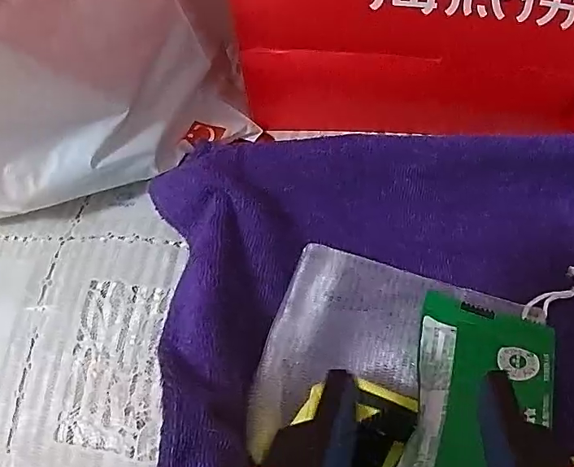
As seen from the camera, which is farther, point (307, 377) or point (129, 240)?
point (129, 240)

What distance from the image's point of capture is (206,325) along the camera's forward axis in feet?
0.549

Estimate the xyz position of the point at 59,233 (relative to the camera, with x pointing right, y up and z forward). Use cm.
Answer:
(-12.2, 0.1, 24.6)

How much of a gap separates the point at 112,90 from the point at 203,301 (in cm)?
10.8

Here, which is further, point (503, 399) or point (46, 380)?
point (46, 380)

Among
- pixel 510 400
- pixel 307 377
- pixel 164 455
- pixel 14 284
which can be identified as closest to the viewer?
pixel 510 400

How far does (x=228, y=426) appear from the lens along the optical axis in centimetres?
14.7

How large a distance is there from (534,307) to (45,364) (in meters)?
0.214

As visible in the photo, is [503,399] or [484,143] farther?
[484,143]

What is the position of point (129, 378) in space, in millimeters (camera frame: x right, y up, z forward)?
(-68, -58, 195)

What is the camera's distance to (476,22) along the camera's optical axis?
201 mm

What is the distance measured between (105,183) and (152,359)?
3.63 inches

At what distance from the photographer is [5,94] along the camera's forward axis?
0.571 ft

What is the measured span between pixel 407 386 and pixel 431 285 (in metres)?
0.045

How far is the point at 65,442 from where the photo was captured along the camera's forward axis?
18.0 centimetres

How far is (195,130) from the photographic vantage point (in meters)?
0.261

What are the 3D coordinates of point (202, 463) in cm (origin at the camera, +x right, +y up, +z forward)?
(-2.8, -6.6, 13.6)

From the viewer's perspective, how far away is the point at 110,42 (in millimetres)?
199

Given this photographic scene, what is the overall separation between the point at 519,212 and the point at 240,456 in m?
0.158

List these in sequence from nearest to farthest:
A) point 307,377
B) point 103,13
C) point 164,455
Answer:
1. point 164,455
2. point 307,377
3. point 103,13

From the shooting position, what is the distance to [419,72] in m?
0.227

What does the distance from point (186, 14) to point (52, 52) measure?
0.080m

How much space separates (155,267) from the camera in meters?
0.227
